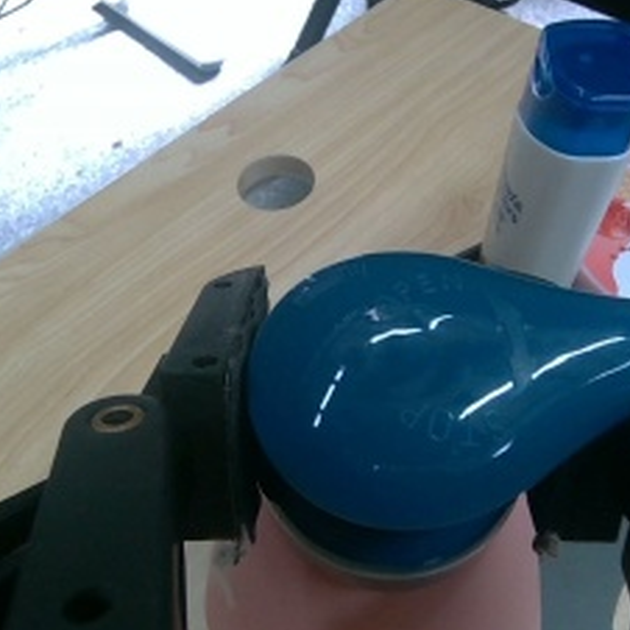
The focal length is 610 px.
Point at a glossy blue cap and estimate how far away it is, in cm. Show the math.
Location: (444, 372)
Endpoints: (362, 257), (535, 483)
Span in pixels = sqrt((535 - 362)^2 + (483 - 257)^2) = 285 px
Physical span: about 3.7 cm
Distance = focal length * physical span / span in pixels = 610 * 3.7 / 285 = 7.9 cm
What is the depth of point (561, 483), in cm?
8.3
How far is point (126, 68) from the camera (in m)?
1.48
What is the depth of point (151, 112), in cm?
138.3
